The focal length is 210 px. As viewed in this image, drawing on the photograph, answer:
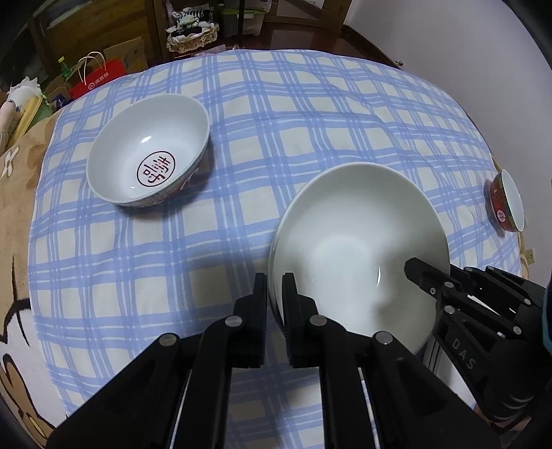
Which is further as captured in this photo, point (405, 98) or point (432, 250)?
point (405, 98)

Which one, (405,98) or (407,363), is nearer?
(407,363)

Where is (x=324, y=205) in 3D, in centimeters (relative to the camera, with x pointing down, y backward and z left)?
(-1.4, -14.8, -3.6)

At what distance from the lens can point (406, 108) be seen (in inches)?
9.88

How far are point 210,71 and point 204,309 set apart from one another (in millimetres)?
272

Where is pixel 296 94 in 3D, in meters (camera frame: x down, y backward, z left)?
(-0.154, -0.217, -0.027)

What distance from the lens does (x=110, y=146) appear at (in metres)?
0.14

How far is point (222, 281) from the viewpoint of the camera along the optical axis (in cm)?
15.1

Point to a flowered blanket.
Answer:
(14, 207)

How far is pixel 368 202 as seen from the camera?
152 mm

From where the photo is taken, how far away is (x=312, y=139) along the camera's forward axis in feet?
0.64

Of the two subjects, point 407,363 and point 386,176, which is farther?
point 386,176

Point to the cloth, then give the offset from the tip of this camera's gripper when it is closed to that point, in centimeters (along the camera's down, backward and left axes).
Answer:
(311, 114), offset (-15.5, -7.7, -4.1)

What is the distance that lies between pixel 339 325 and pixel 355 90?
30.3 cm

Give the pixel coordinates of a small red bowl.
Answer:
(507, 204)

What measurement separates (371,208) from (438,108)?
0.35m

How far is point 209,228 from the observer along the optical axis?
0.537 ft

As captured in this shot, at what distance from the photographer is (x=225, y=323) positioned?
0.07 m

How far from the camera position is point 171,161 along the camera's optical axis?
180 millimetres

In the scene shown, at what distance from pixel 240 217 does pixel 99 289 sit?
143 millimetres
